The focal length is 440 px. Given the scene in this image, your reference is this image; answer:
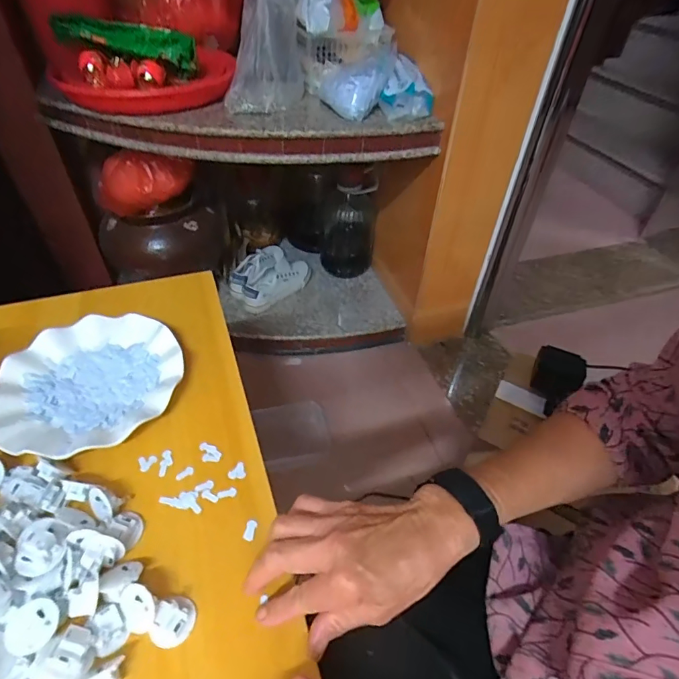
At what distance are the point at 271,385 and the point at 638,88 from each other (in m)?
1.731

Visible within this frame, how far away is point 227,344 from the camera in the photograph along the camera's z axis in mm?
533

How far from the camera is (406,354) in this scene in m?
1.270

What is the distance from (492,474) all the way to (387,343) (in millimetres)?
915

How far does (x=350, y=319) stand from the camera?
1.254 m

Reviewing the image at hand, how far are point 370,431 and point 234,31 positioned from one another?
1.013 metres

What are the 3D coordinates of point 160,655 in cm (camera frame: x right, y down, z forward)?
(-12.8, 22.6, 31.6)

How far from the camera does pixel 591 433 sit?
14.42 inches

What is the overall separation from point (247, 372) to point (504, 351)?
725 mm

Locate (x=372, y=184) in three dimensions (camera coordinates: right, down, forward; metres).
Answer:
(0.091, -0.435, 1.240)

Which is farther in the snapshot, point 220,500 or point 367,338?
point 367,338

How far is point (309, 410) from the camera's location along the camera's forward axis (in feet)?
3.418

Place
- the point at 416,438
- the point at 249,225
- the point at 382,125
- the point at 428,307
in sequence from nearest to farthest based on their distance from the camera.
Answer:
the point at 382,125
the point at 416,438
the point at 428,307
the point at 249,225

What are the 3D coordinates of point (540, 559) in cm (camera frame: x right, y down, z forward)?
(18.0, 19.7, 39.7)

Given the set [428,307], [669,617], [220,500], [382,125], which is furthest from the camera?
[428,307]

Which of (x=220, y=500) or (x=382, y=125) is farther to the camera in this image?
(x=382, y=125)

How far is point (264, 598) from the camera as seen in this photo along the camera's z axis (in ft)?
1.129

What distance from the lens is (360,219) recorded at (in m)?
1.310

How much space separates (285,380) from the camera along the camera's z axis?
1212 mm

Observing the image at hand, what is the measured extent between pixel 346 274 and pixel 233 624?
1136 millimetres

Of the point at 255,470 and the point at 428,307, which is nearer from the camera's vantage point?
the point at 255,470

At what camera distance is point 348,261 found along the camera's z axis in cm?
135.6

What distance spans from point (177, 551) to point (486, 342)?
3.623 ft
